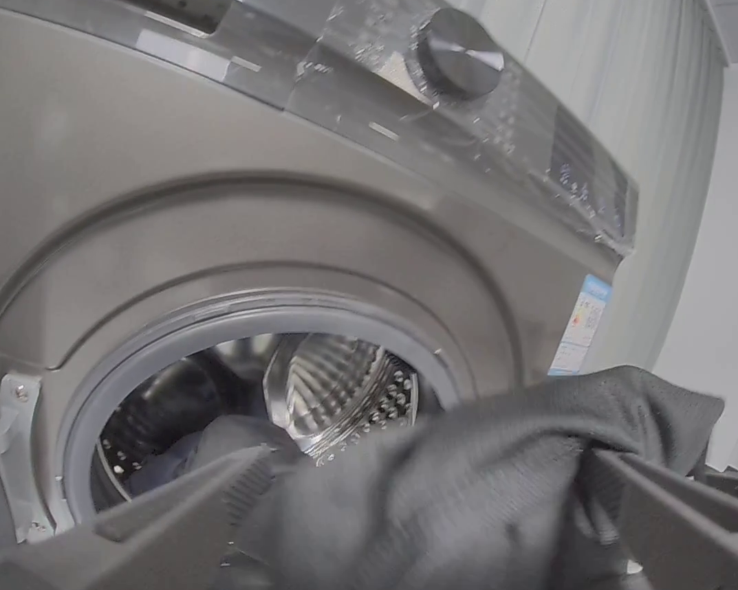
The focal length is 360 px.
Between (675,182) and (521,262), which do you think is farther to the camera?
(675,182)

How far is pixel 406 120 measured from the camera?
0.197 meters

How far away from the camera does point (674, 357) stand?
5.713ft

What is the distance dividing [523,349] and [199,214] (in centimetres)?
28.5

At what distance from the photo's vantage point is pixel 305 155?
18.5cm

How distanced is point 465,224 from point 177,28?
211 millimetres

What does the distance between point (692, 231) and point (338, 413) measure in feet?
7.707

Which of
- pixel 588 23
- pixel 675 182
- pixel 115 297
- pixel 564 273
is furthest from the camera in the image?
pixel 675 182

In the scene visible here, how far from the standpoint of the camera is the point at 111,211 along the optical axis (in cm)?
15.9

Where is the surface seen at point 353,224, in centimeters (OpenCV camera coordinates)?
(-1.0, -4.3, 21.8)

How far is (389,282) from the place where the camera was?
0.242 m

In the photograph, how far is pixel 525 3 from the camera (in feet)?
2.507

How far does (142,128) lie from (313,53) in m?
0.095

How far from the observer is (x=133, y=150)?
15.1 cm

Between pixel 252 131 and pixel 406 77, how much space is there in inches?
3.62

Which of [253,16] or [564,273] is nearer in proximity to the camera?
[253,16]

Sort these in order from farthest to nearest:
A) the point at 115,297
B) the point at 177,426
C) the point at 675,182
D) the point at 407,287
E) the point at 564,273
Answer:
the point at 675,182 → the point at 177,426 → the point at 564,273 → the point at 407,287 → the point at 115,297

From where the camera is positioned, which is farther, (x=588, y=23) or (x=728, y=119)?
(x=728, y=119)

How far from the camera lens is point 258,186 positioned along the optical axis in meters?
0.188

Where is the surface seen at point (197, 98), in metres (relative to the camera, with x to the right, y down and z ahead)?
(-0.088, -0.095, 0.154)

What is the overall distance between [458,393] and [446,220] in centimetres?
15.2

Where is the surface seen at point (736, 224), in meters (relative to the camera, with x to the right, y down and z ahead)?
(2.269, -0.404, 1.477)

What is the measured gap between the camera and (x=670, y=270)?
1.583 meters
